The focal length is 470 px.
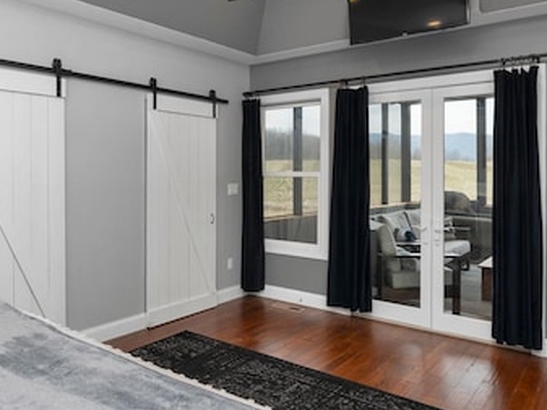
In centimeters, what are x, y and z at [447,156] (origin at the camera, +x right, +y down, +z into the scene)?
(147, -43, 430)

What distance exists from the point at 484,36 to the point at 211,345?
335 centimetres

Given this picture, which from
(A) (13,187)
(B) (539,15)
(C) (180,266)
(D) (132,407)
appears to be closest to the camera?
(D) (132,407)

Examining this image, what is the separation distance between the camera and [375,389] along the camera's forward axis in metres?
3.22

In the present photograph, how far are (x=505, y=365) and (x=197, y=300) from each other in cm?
263

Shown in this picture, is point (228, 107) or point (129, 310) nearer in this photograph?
point (129, 310)

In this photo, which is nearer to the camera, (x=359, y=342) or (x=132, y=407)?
(x=132, y=407)

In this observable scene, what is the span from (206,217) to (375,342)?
1.94 m

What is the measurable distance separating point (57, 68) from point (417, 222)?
331 centimetres

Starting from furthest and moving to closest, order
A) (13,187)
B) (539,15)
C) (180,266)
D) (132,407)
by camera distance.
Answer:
(180,266), (539,15), (13,187), (132,407)

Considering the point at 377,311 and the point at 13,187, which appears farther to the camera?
the point at 377,311

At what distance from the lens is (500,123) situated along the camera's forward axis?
3.91m

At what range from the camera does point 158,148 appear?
419 cm

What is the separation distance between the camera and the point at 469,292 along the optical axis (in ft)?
14.1

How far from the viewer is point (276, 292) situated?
5.27 m

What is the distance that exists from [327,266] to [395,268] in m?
0.66

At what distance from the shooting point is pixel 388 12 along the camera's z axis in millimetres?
3912

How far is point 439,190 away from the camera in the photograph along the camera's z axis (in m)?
4.34

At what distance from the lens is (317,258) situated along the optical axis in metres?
5.00

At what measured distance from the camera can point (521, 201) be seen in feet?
12.7

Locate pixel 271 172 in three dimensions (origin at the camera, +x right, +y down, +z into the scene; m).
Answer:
(-0.04, -0.37, 5.24)

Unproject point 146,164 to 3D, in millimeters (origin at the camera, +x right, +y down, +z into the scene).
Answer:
(-1141, -366, 4106)

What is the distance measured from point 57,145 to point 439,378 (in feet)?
10.4
